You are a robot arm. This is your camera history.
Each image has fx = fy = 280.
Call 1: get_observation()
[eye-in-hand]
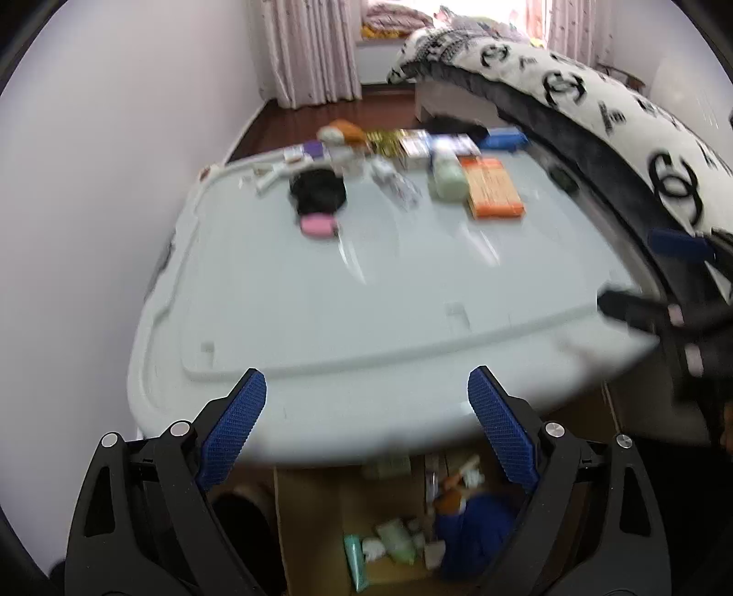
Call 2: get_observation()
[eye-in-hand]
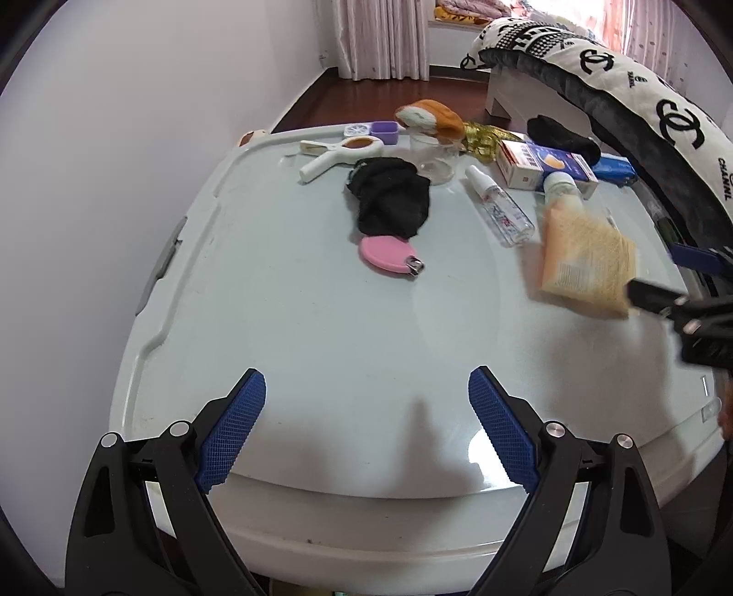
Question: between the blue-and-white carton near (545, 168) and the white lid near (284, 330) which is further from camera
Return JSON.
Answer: {"answer": "blue-and-white carton"}

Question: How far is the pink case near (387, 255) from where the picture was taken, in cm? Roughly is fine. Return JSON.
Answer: {"answer_cm": 20}

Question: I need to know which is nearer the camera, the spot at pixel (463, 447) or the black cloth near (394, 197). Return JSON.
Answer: {"answer": "spot at pixel (463, 447)"}

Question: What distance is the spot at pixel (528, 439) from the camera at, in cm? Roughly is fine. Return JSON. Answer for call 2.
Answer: {"answer_cm": 6}

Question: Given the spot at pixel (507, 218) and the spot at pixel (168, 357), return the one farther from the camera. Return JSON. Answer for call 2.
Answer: {"answer": "spot at pixel (507, 218)"}

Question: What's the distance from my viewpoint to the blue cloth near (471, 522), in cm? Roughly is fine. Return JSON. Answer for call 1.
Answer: {"answer_cm": 34}

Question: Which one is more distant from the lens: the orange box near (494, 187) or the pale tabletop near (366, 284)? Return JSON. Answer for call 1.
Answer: {"answer": "orange box"}

